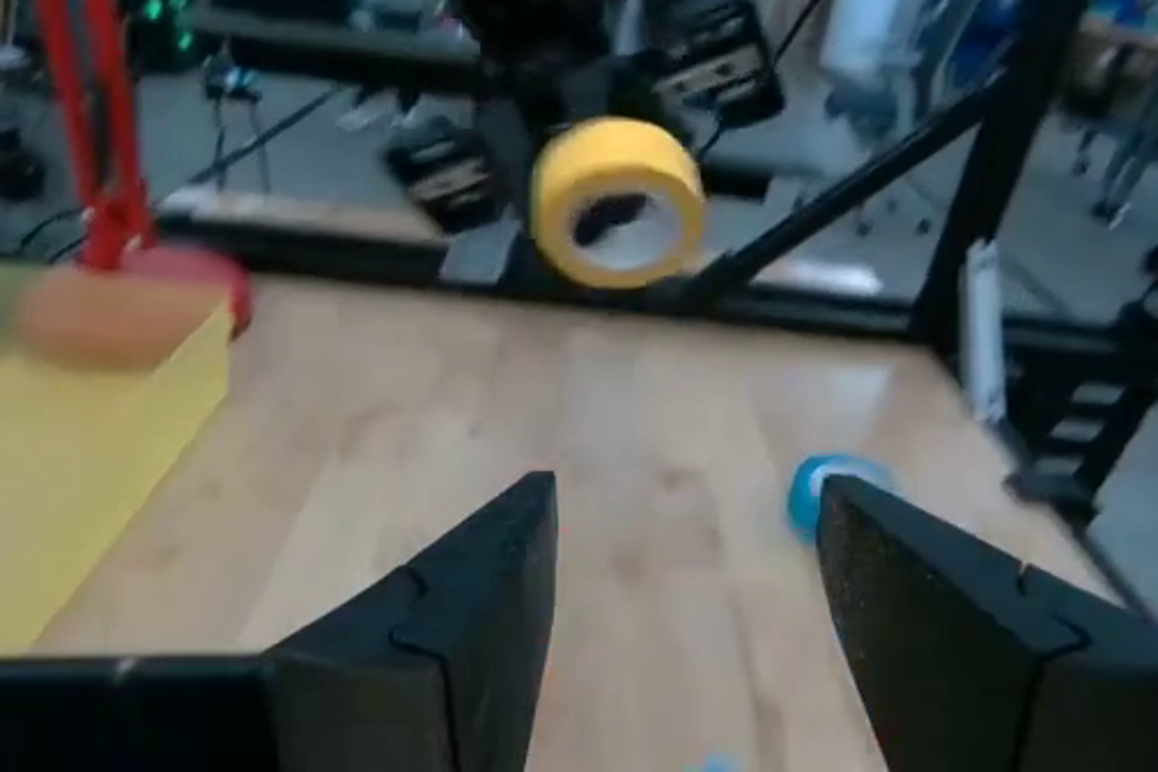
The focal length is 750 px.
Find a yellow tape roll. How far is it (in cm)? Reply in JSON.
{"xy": [616, 155], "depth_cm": 25.1}
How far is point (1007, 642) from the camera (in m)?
0.063
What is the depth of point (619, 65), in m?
0.298
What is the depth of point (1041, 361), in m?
0.679
